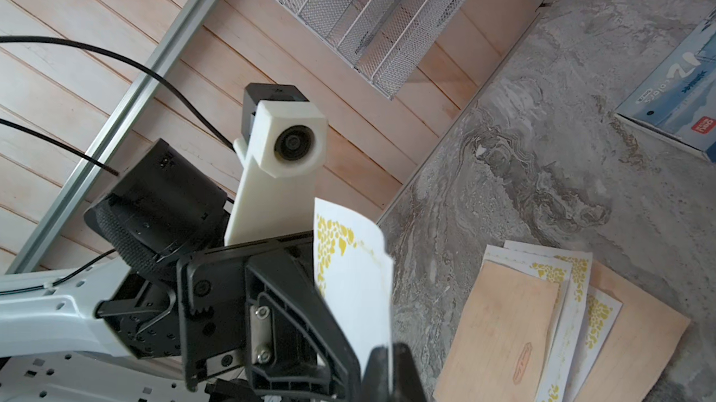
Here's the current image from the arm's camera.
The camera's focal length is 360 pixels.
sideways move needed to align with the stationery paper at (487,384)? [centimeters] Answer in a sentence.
To be in line with the stationery paper at (487,384), the fingertips should slide 8.6 centimeters right.

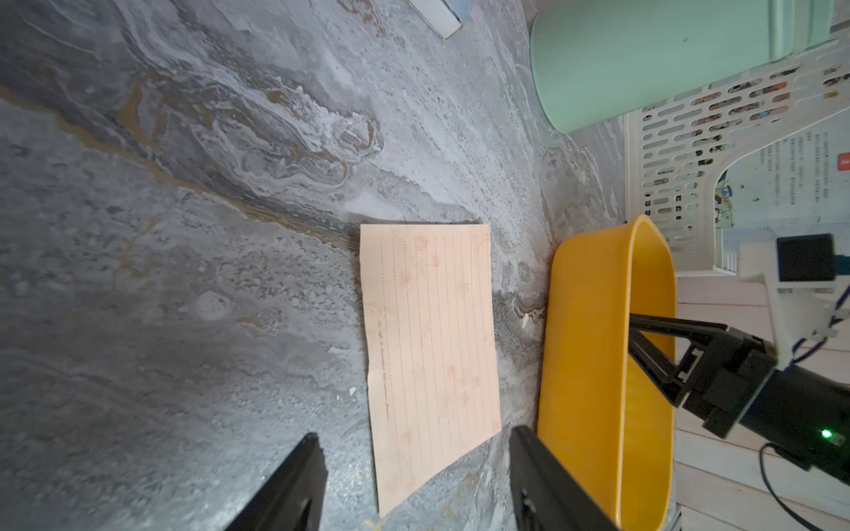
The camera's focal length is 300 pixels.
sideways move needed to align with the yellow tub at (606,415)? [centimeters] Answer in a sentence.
To be in line with the yellow tub at (606,415), the fingertips should slide 13.1 centimeters right.

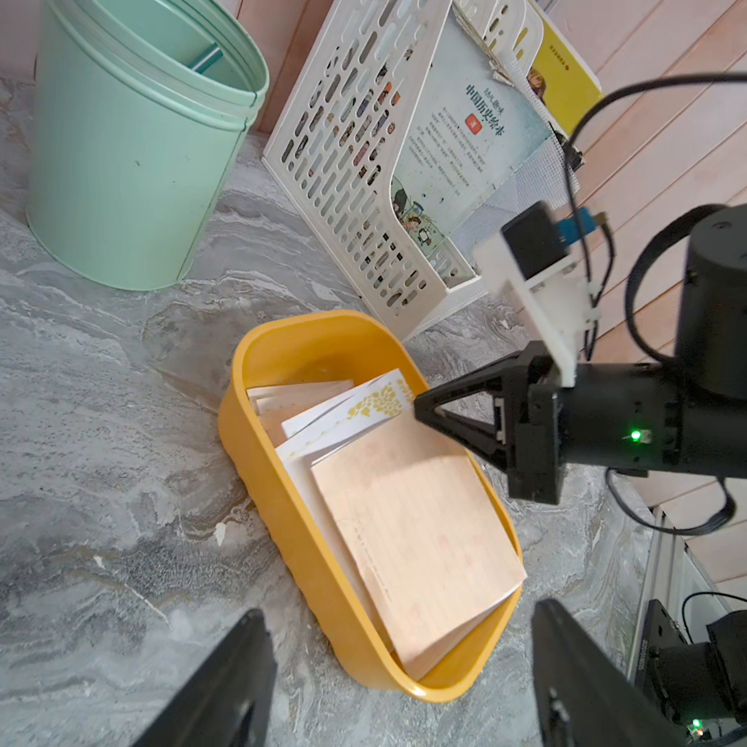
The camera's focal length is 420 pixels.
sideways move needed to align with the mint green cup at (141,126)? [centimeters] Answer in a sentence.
To be in line with the mint green cup at (141,126), the fingertips should slide 13.4 centimeters left.

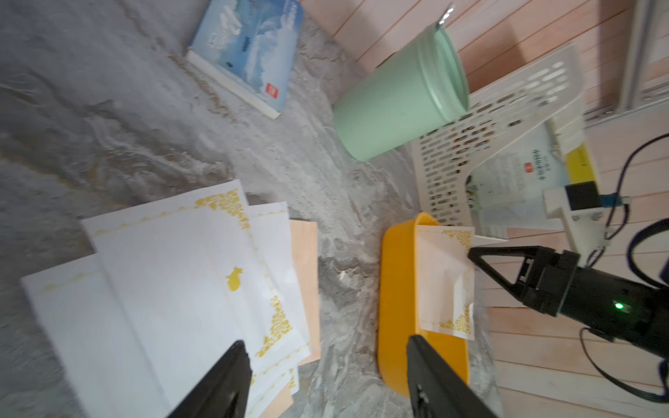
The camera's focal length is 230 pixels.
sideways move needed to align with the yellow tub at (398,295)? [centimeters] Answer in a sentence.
To be in line with the yellow tub at (398,295), the fingertips should slide 8.9 centimeters right.

